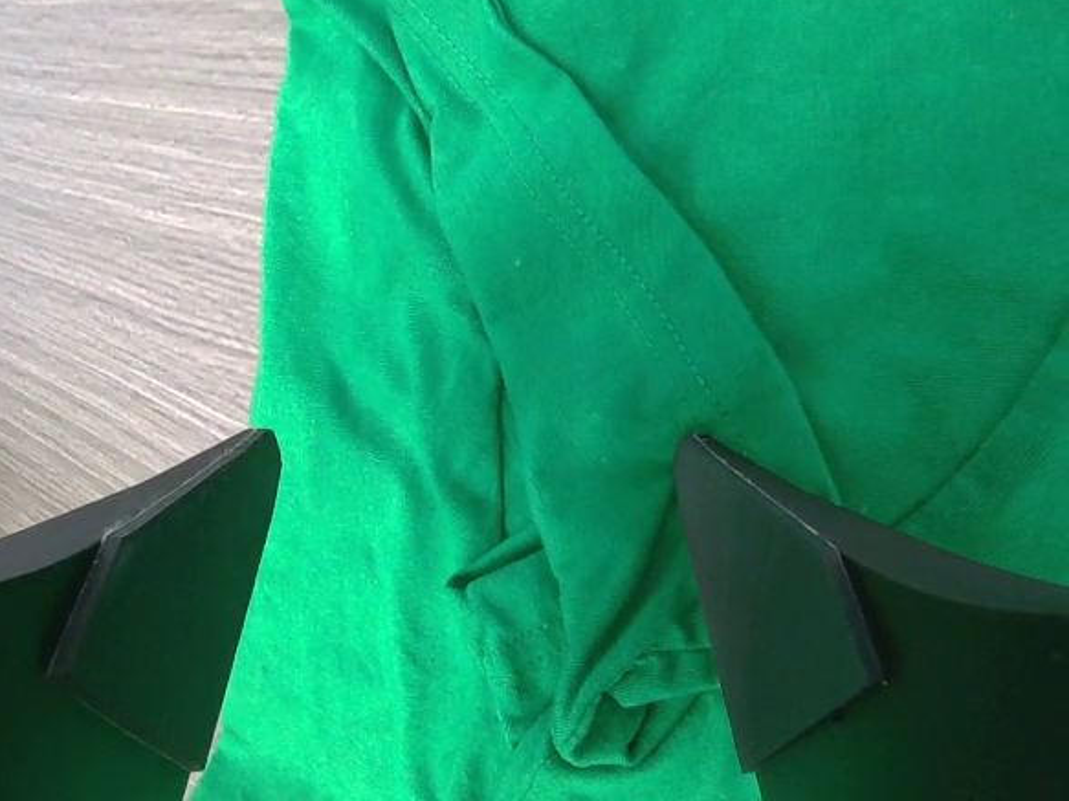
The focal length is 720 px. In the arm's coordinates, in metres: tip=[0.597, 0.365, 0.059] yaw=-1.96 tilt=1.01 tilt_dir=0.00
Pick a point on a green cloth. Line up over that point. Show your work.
Green cloth: pixel (659, 182)
Spot straight below the gripper: (513, 441)
Gap right in the image ≈ 0.033 m
Gap up in the image ≈ 0.056 m
Image right, in the arm's axes = (cos(yaw), sin(yaw)) = (cos(-1.96), sin(-1.96)) = (-0.379, -0.925)
Image up, in the arm's axes = (-sin(yaw), cos(yaw)) = (0.925, -0.379)
Move = gap right · image right + gap up · image up = 0.033 · (-0.379, -0.925) + 0.056 · (0.925, -0.379) = (0.039, -0.052) m
New position = tip + move = (0.597, 0.365) + (0.039, -0.052) = (0.636, 0.313) m
Distance to move = √(0.039² + (-0.052)²) = 0.065 m
Lined up before the move (within 0.02 m)? 0.065 ≥ 0.02, so no
